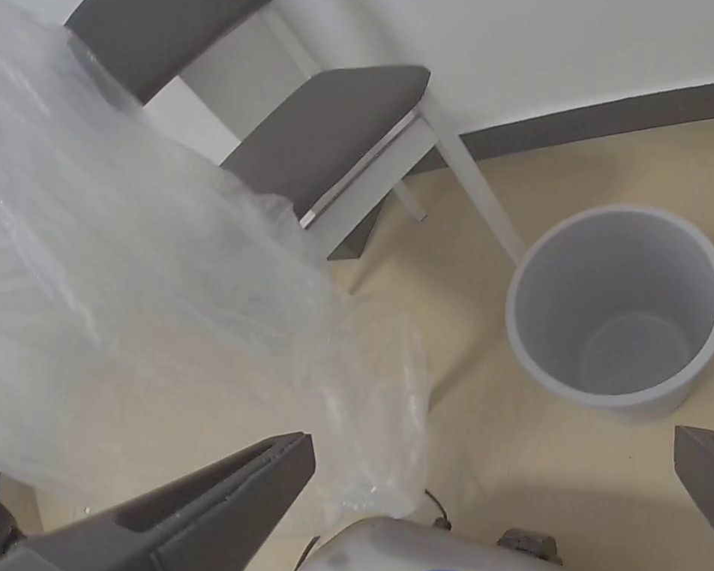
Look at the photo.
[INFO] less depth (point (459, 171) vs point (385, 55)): Point (459, 171).
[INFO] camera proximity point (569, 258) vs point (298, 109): Point (569, 258).
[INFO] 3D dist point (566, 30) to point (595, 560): 87 cm.
